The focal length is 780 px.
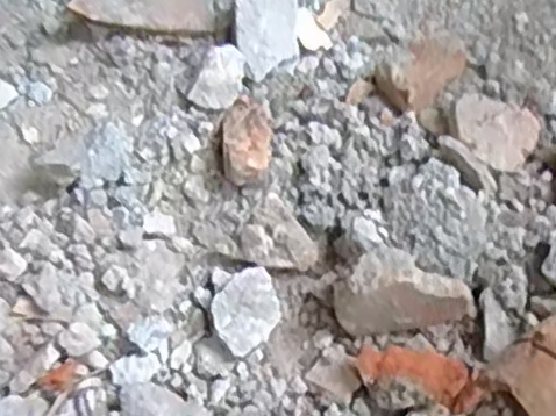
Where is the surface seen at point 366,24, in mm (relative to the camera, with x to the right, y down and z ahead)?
(102, -210, 899)

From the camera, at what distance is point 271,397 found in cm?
73.3

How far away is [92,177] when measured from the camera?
31.76 inches

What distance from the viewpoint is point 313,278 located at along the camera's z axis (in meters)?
0.784

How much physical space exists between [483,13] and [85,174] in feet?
1.606

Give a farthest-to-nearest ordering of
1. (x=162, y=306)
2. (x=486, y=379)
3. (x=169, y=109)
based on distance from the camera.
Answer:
(x=169, y=109)
(x=162, y=306)
(x=486, y=379)

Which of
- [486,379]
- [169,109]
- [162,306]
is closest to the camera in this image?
[486,379]

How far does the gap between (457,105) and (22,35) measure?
496 mm

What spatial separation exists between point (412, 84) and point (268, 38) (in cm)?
16.9

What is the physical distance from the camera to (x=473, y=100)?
31.67 inches

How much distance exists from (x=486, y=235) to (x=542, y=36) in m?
0.278

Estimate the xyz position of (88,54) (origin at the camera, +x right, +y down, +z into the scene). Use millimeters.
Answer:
(-214, -175, 881)

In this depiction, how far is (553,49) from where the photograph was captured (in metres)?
0.873

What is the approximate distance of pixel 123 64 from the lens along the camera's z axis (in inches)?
34.48

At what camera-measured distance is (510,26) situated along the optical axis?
899 mm

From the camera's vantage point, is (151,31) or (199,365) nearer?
(199,365)

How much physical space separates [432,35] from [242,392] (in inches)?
17.72

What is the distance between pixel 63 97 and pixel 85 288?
0.764 ft

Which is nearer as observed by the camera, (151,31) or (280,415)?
(280,415)

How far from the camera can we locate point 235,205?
32.06 inches

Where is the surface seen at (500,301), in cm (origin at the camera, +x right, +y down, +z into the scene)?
(20.7, 8.7, 72.6)

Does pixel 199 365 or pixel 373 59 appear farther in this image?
pixel 373 59

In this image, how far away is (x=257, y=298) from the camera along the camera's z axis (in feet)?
2.434
